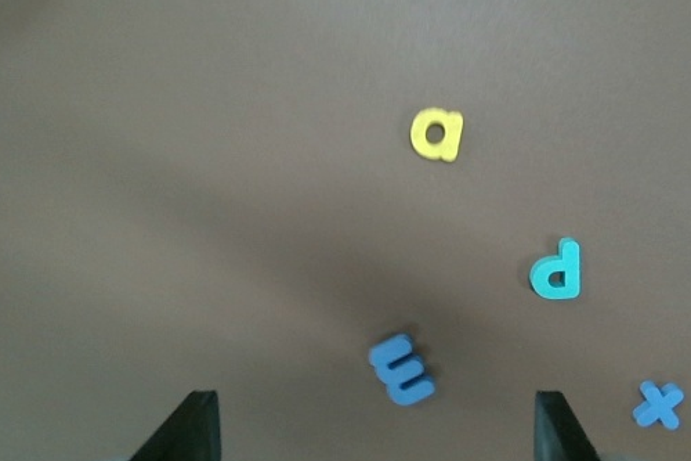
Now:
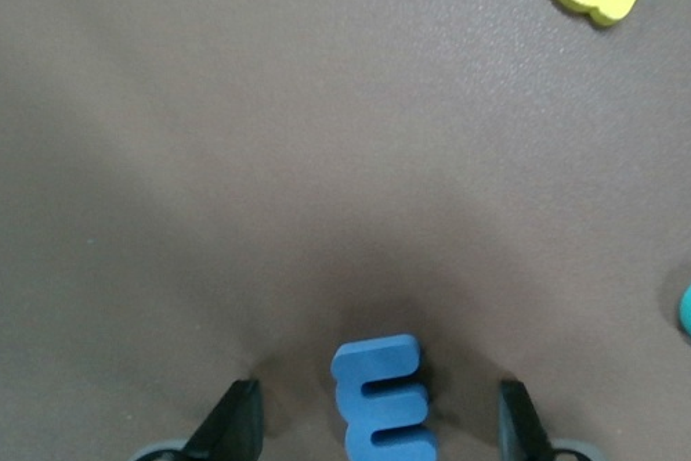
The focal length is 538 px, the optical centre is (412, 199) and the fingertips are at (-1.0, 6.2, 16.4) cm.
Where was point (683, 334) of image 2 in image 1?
[533, 292]
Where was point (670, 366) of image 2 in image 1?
[533, 309]
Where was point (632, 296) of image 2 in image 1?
[504, 281]
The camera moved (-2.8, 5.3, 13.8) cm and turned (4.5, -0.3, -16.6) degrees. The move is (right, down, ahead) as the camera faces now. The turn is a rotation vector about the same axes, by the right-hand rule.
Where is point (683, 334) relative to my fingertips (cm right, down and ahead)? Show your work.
Same point in image 1: (533, 292)
Lens distortion: small
With the camera's turn undone = (533, 292) rotated by (-4.5, 0.3, 16.6) degrees = (500, 368)
Shift in x = 500 - 683 = -183 px
Pixels from centre = 500 - 412 = 88 px
Depth = (focal length * move right - pixels from centre * move ahead) / shift = (538 * (-2.8) - 88 * 13.8) / (-183) = (-1506.4 - 1214.4) / (-183) = -2720.8 / (-183) = 14.9 cm
Right of the camera = (x - centre x) * depth / focal length = (683 - 412) * 14.9 / 538 = 7.5 cm
Down from the camera = (y - centre y) * depth / focal length = (334 - 199) * 14.9 / 538 = 3.7 cm
Offset = (right, down, depth) - fingertips = (7.5, 3.7, 14.9) - (-1.0, 6.2, 16.4) = (8.5, -2.5, -1.5) cm
Would closing now pinch that exact spot? no
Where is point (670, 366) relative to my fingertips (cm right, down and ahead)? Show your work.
Same point in image 1: (533, 309)
Lens distortion: small
With the camera's turn undone = (533, 309) rotated by (-4.5, 0.3, 16.6) degrees = (495, 385)
Shift in x = 495 - 670 = -175 px
Pixels from centre = 495 - 412 = 83 px
Depth = (focal length * move right - pixels from centre * move ahead) / shift = (538 * (-2.8) - 83 * 13.8) / (-175) = (-1506.4 - 1145.4) / (-175) = -2651.8 / (-175) = 15.2 cm
Right of the camera = (x - centre x) * depth / focal length = (670 - 412) * 15.2 / 538 = 7.3 cm
Down from the camera = (y - centre y) * depth / focal length = (366 - 199) * 15.2 / 538 = 4.7 cm
Offset = (right, down, depth) - fingertips = (7.3, 4.7, 15.2) - (-1.0, 6.2, 16.4) = (8.3, -1.5, -1.2) cm
Would closing now pinch that exact spot? no
